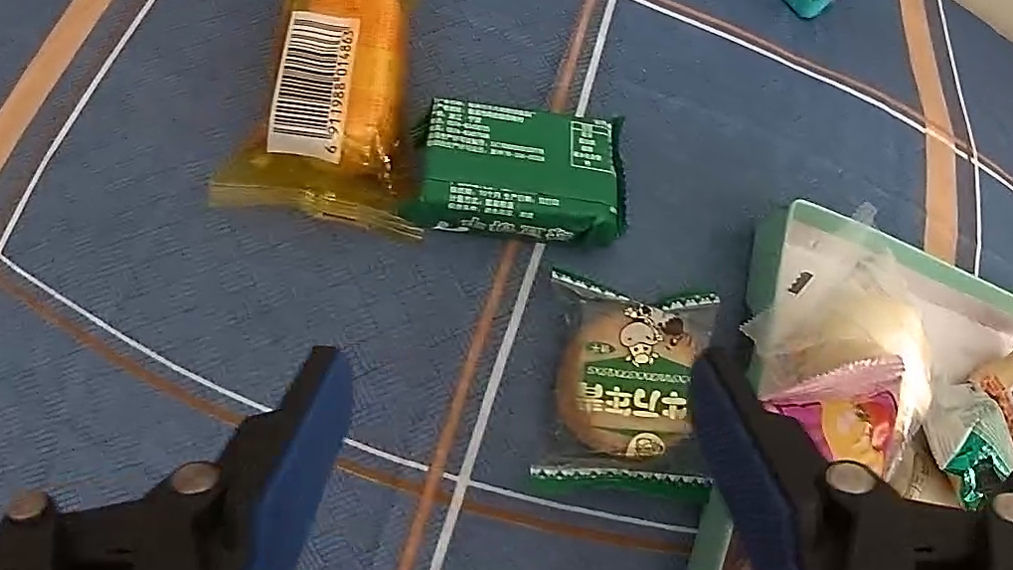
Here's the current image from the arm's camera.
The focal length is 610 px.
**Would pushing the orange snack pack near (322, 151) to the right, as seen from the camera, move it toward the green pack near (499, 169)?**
Yes

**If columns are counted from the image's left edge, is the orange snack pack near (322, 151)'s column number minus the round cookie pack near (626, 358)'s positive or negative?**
Negative

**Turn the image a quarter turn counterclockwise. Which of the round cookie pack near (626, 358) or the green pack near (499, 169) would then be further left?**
The green pack

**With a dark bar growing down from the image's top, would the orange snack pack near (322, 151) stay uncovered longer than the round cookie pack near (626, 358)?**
No

